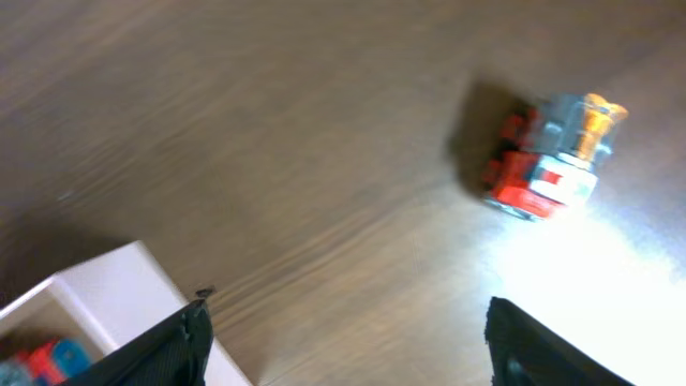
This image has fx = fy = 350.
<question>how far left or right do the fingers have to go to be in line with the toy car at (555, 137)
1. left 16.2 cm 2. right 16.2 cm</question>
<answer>2</answer>
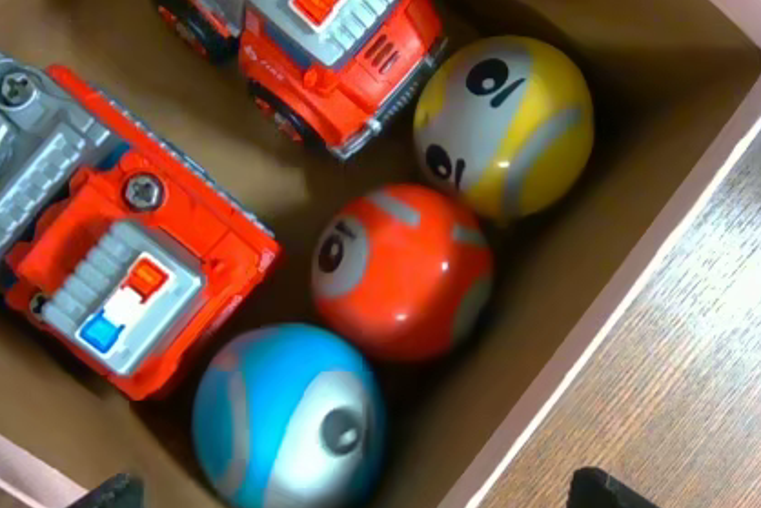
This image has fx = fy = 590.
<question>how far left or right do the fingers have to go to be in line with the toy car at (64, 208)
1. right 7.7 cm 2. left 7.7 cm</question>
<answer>2</answer>
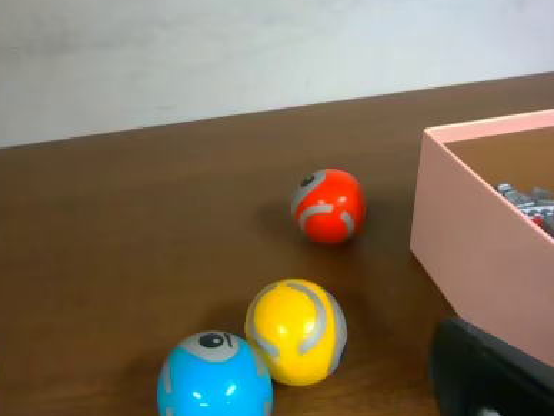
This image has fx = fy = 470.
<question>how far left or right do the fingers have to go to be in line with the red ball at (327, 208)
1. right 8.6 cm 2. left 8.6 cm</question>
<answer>1</answer>
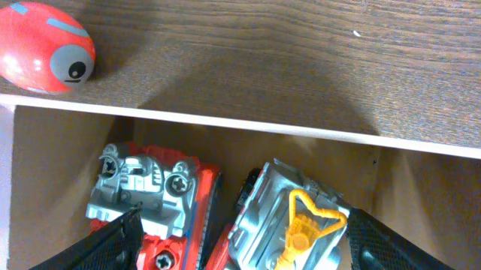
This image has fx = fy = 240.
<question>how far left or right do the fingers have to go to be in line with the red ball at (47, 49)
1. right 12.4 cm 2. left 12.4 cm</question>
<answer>2</answer>
